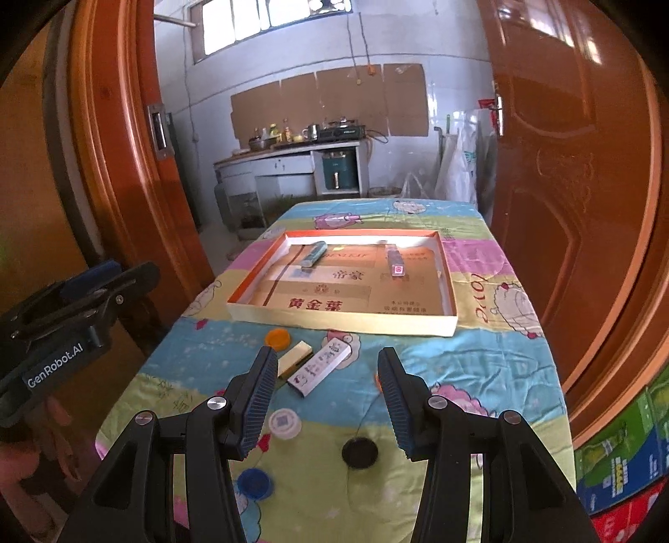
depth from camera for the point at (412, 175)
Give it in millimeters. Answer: 1291
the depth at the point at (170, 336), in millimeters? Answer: 340
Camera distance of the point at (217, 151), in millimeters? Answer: 2284
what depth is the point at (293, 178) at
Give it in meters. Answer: 2.052
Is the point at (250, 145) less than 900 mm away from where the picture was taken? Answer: no
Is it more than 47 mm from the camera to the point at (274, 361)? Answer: yes
